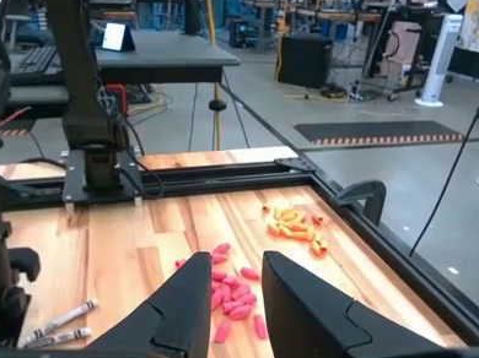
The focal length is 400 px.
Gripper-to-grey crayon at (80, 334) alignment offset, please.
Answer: 135 millimeters to the left and 219 millimeters down
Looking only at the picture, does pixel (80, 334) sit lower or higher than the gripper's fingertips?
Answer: lower
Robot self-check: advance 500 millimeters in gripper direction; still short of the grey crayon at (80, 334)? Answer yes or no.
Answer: no
